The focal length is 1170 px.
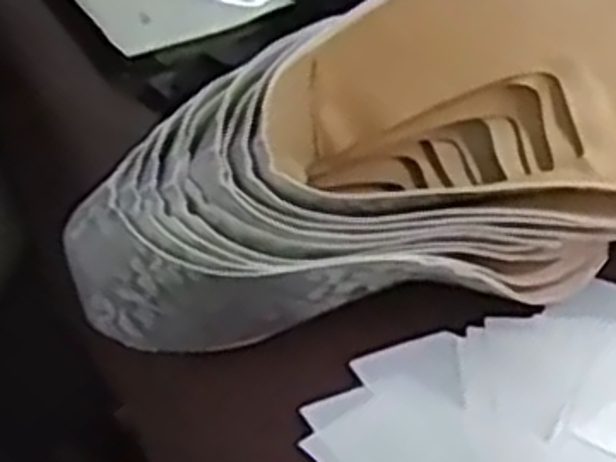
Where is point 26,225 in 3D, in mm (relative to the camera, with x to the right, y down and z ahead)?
(-195, -5, 838)

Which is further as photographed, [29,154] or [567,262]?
[29,154]

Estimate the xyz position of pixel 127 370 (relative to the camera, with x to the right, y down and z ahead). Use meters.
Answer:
(-0.124, 0.096, 0.832)

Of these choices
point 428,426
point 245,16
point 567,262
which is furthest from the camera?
point 245,16

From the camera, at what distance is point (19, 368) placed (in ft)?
2.629

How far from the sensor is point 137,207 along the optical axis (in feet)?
1.763

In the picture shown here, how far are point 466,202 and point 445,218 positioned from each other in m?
0.013

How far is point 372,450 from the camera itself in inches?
19.38

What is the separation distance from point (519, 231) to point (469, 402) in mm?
80

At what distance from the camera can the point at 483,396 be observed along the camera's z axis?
502 millimetres

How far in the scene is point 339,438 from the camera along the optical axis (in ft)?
1.637

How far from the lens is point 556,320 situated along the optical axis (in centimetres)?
53.3

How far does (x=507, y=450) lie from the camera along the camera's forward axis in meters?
0.477

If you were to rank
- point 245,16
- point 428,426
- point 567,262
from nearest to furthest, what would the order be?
point 428,426
point 567,262
point 245,16

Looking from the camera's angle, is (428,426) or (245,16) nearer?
(428,426)

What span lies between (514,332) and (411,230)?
7.7 cm

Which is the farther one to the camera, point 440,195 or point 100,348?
point 100,348

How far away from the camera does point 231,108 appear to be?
0.543m

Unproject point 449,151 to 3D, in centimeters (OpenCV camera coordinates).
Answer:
(7.3, -4.1, 60.2)

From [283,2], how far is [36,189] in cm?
22.1

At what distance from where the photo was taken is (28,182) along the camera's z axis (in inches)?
33.06

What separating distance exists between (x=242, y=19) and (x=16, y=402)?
29.9 cm

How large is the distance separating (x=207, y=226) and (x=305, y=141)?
83 mm
